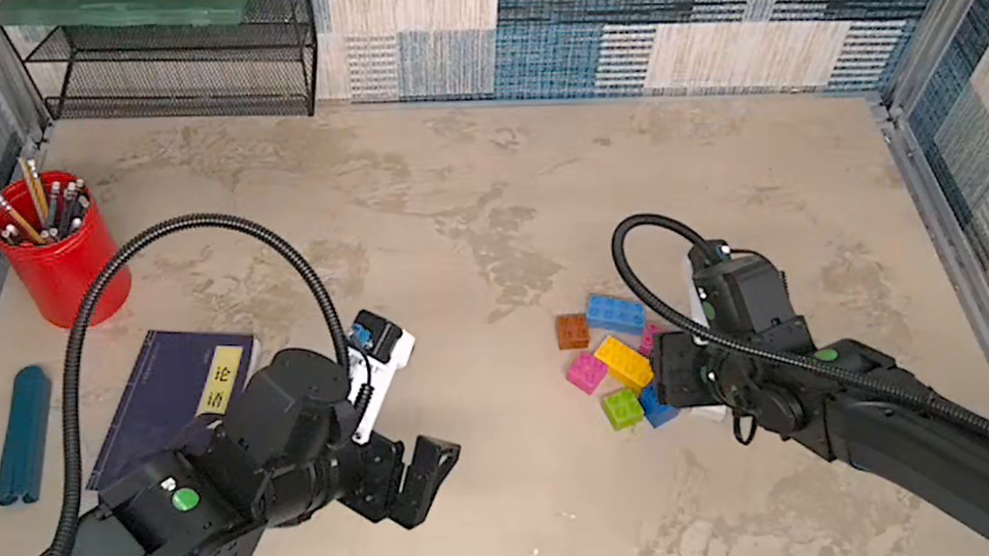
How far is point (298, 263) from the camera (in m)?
0.657
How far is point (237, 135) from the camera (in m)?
1.210
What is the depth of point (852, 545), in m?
0.865
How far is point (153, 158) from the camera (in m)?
1.189
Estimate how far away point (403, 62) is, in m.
1.229
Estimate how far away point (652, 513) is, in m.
0.885
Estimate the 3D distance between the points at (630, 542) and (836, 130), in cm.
64.5
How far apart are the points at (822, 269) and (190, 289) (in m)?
0.740
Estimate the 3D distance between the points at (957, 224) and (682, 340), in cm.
56.7
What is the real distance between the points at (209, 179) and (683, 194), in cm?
60.1
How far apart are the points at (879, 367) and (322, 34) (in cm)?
78.5
